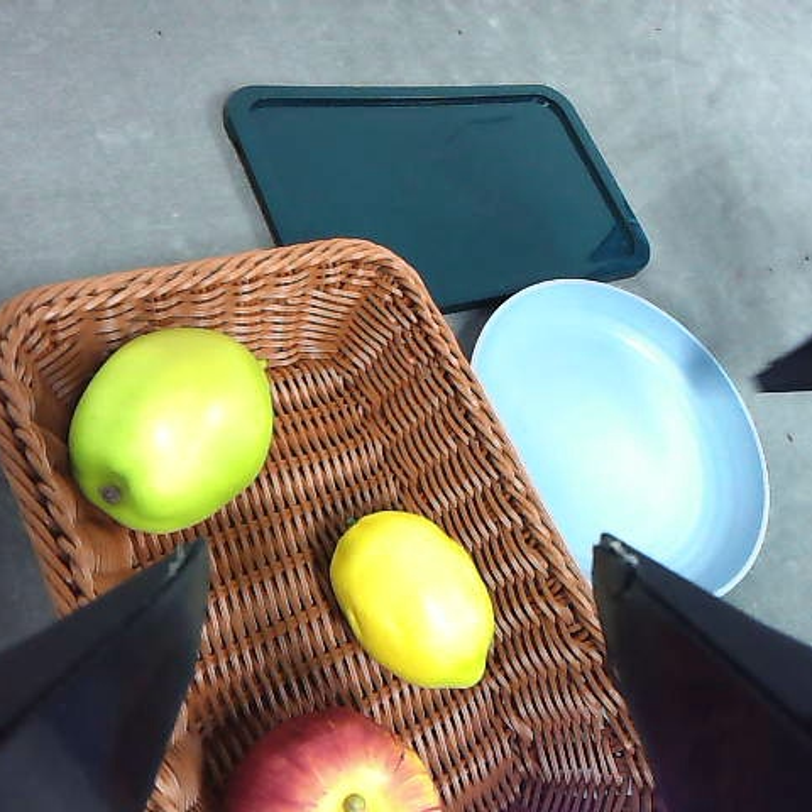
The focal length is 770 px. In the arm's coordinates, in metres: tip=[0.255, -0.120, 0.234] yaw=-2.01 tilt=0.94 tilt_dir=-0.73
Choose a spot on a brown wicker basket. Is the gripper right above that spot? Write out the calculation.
Brown wicker basket: at (384, 423)
Going straight down, the gripper lands at: (204, 752)
Error right in the picture: about 0.069 m
Error up in the picture: about 0.153 m
Picture right, in the arm's axes = (cos(yaw), sin(yaw)) = (cos(-2.01), sin(-2.01)) = (-0.425, -0.905)
Picture up, in the arm's axes = (-sin(yaw), cos(yaw)) = (0.905, -0.425)
Move = error right * picture right + error up * picture up = 0.069 * (-0.425, -0.905) + 0.153 * (0.905, -0.425) = (0.109, -0.127) m
Goal = tip + move = (0.255, -0.120) + (0.109, -0.127) = (0.364, -0.247) m
Distance to move = sqrt(0.109^2 + (-0.127)^2) = 0.167 m
Lined up (within 0.02 m)? 0.167 >= 0.02, so no
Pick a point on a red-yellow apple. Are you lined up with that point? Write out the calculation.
Red-yellow apple: at (332, 760)
Going straight down, the gripper lands at: (204, 752)
Error right in the picture: about 0.038 m
Error up in the picture: about -0.006 m
Picture right, in the arm's axes = (cos(yaw), sin(yaw)) = (cos(-2.01), sin(-2.01)) = (-0.425, -0.905)
Picture up, in the arm's axes = (-sin(yaw), cos(yaw)) = (0.905, -0.425)
Move = error right * picture right + error up * picture up = 0.038 * (-0.425, -0.905) + (-0.006) * (0.905, -0.425) = (-0.022, -0.032) m
Goal = tip + move = (0.255, -0.120) + (-0.022, -0.032) = (0.233, -0.152) m
Distance to move = sqrt((-0.022)^2 + (-0.032)^2) = 0.039 m
Lined up (within 0.02 m)? 0.039 >= 0.02, so no
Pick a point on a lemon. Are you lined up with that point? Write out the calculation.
Lemon: at (411, 592)
Going straight down, the gripper lands at: (204, 752)
Error right in the picture: about 0.065 m
Error up in the picture: about 0.053 m
Picture right, in the arm's axes = (cos(yaw), sin(yaw)) = (cos(-2.01), sin(-2.01)) = (-0.425, -0.905)
Picture up, in the arm's axes = (-sin(yaw), cos(yaw)) = (0.905, -0.425)
Move = error right * picture right + error up * picture up = 0.065 * (-0.425, -0.905) + 0.053 * (0.905, -0.425) = (0.020, -0.081) m
Goal = tip + move = (0.255, -0.120) + (0.020, -0.081) = (0.275, -0.201) m
Distance to move = sqrt(0.020^2 + (-0.081)^2) = 0.083 m
Lined up (within 0.02 m)? 0.083 >= 0.02, so no
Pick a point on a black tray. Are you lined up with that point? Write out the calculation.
Black tray: at (486, 185)
Going straight down, the gripper lands at: (204, 752)
Error right in the picture: about 0.141 m
Error up in the picture: about 0.350 m
Picture right, in the arm's axes = (cos(yaw), sin(yaw)) = (cos(-2.01), sin(-2.01)) = (-0.425, -0.905)
Picture up, in the arm's axes = (-sin(yaw), cos(yaw)) = (0.905, -0.425)
Move = error right * picture right + error up * picture up = 0.141 * (-0.425, -0.905) + 0.350 * (0.905, -0.425) = (0.257, -0.276) m
Goal = tip + move = (0.255, -0.120) + (0.257, -0.276) = (0.512, -0.396) m
Distance to move = sqrt(0.257^2 + (-0.276)^2) = 0.377 m
Lined up (within 0.02 m)? 0.377 >= 0.02, so no
